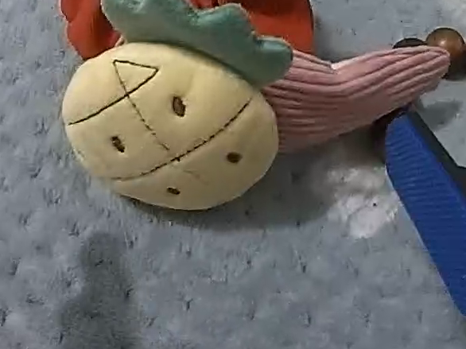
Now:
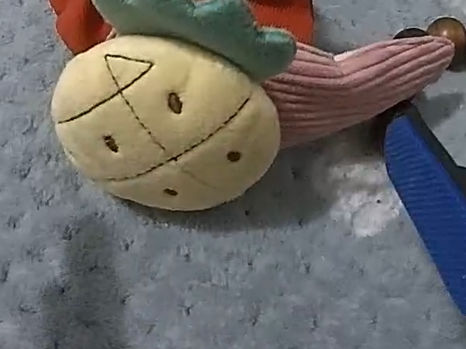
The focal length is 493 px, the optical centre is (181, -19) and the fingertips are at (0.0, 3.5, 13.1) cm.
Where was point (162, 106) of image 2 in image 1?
[167, 109]
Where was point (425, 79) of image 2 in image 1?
[421, 87]
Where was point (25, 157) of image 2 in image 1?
[35, 157]
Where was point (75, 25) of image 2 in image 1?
[86, 32]
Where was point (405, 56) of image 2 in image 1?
[400, 65]
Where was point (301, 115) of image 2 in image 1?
[299, 120]
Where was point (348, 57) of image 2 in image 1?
[345, 65]
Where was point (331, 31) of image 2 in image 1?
[331, 40]
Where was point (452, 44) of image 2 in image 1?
[448, 54]
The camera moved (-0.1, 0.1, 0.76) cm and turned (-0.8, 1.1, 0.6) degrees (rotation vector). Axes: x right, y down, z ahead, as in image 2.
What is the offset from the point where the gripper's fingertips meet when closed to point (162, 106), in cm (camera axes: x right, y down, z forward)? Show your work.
Match in image 1: (167, 109)
Lens distortion: small
Without the rotation = (167, 109) rotated by (0.8, -1.1, -0.6) degrees = (159, 102)
Disparity in y = 102 − 106 = -4 px, too small to triangulate
Depth ≈ 11.2 cm
Right of the camera = (x − centre x) × depth / focal length = (162 − 181) × 11.2 / 493 = -0.4 cm
Down from the camera = (y − centre y) × depth / focal length = (106 − (-19)) × 11.2 / 493 = 2.8 cm
Offset = (right, down, depth) − fingertips = (-0.4, 2.8, 11.2) − (0.0, 3.5, 13.1) = (-0.4, -0.7, -1.9) cm
Would the fingertips close on that exact spot? maybe
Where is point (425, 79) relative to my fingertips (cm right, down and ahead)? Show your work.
Match in image 1: (421, 87)
Lens distortion: large, but it mostly cancels out here
Without the rotation = (421, 87) rotated by (0.8, -1.1, -0.6) degrees = (410, 76)
Disparity in x = 410 − 425 = -15 px
Pixels from centre = 410 − 181 = 229 px
Depth = (focal length × move right − pixels from centre × move ahead) / disparity = (493 × (-0.1) − 229 × 0.76) / (-15) = (-49.3 − 174.04) / (-15) = -223.34 / (-15) = 14.9 cm
Right of the camera ≈ 8.2 cm
Down from the camera ≈ 3.3 cm
Offset = (right, down, depth) − fingertips = (8.2, 3.3, 14.9) − (0.0, 3.5, 13.1) = (8.2, -0.2, 1.8) cm
Would the fingertips close on that exact spot? no
